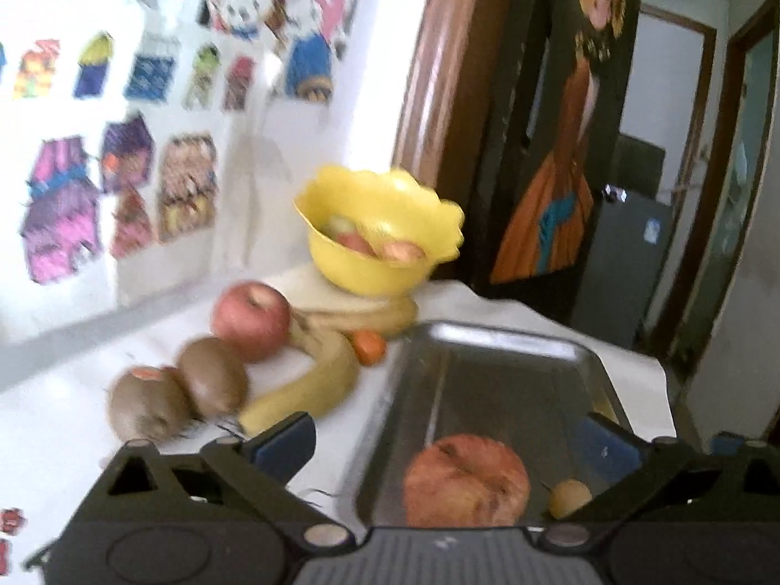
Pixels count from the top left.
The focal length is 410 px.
[INFO] measured depth of the yellow colander bowl: 58.6 cm
[INFO] closer one (the banana at (389,321), the red apple at (250,316)): the red apple
[INFO] the yellow colander bowl width (real): 20.1 cm
[INFO] depth of the dark grey tray: 37.4 cm
[INFO] the banana at (389,321)–the red apple at (250,316) distance: 14.5 cm
